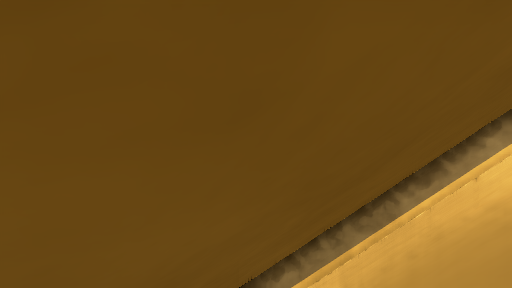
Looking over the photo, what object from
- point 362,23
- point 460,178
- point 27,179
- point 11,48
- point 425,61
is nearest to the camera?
point 11,48

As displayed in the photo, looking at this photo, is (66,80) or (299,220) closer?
(66,80)

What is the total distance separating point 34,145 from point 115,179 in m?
0.084

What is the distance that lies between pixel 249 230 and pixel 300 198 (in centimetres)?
13.0

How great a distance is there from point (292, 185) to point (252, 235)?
0.270 m

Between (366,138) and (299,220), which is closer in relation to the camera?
(366,138)

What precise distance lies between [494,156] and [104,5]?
250.0 centimetres

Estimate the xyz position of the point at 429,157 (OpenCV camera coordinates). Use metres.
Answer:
(0.908, 0.071, 1.884)

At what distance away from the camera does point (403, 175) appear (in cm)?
194.4

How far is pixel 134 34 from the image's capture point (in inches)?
6.64

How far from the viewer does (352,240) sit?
2.205 meters

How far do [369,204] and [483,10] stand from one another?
1.955 meters

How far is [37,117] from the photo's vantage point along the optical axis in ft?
0.586

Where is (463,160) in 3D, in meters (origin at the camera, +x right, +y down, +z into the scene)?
(1.260, 0.100, 2.185)

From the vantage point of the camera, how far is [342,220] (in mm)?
2249

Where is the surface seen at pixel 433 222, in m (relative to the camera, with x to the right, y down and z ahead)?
(0.571, 0.252, 1.158)

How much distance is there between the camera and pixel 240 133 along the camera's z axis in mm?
327

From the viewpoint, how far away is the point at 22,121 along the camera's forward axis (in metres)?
0.176

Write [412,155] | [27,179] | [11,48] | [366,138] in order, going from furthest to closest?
1. [412,155]
2. [366,138]
3. [27,179]
4. [11,48]

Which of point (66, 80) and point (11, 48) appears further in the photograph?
point (66, 80)

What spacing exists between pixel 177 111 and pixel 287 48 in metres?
0.088

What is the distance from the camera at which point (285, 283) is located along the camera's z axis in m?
2.226

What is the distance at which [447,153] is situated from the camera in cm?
221.6
